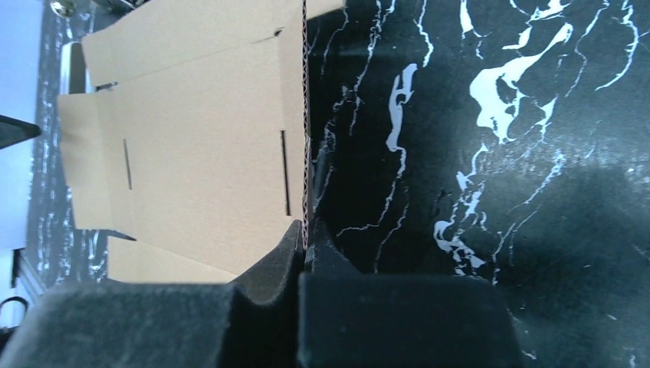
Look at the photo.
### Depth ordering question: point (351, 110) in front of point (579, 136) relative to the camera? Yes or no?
No.

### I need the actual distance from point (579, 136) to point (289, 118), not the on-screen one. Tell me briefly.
It comes to 6.4 in.

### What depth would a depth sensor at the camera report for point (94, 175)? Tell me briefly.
Depth: 17.1 in.

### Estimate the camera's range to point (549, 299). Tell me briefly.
About 6.0 in from the camera.

